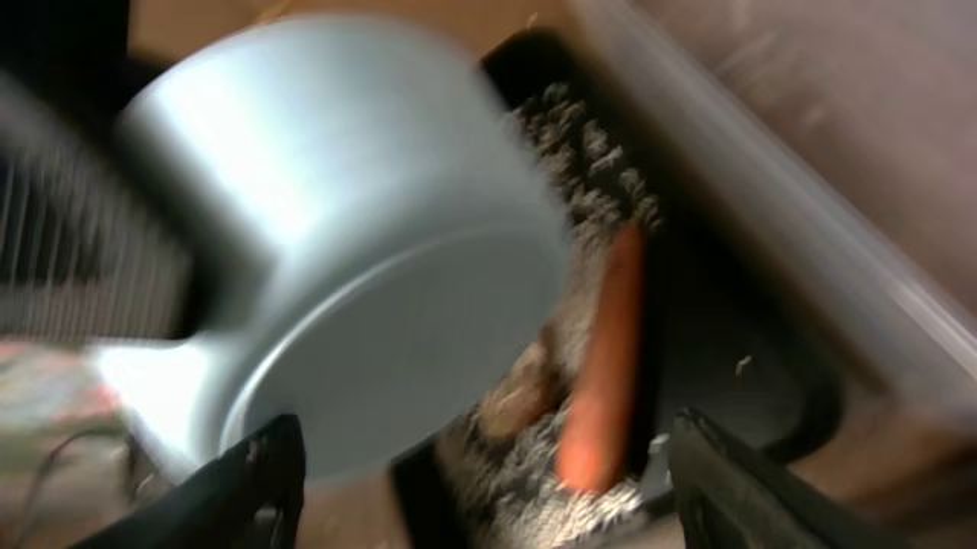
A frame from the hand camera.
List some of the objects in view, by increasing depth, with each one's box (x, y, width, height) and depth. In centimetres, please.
- white cup: [95, 17, 474, 463], 7.9 cm
- clear plastic container: [574, 0, 403, 430], 20.2 cm
- orange carrot: [556, 223, 87, 271], 21.0 cm
- black tray: [394, 30, 449, 517], 22.6 cm

